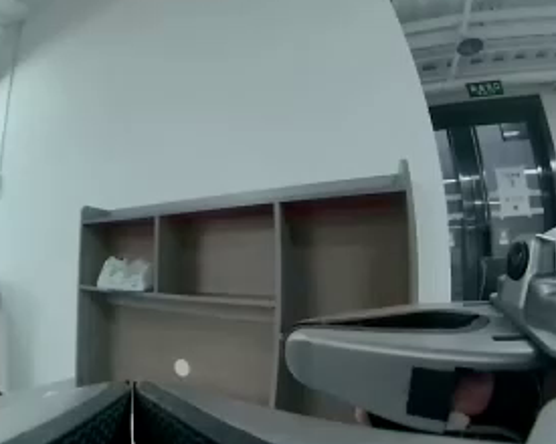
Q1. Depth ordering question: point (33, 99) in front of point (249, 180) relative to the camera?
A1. No.

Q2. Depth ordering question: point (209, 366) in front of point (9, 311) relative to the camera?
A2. Yes.

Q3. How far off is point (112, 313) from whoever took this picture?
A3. About 883 mm from the camera.

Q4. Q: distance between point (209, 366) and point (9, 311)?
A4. Best guess: 1164 mm.

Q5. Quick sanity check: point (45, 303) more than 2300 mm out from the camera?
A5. No.

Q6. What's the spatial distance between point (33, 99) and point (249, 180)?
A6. Somewhere around 1371 mm.

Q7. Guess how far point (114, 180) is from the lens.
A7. I'd estimate 974 mm.

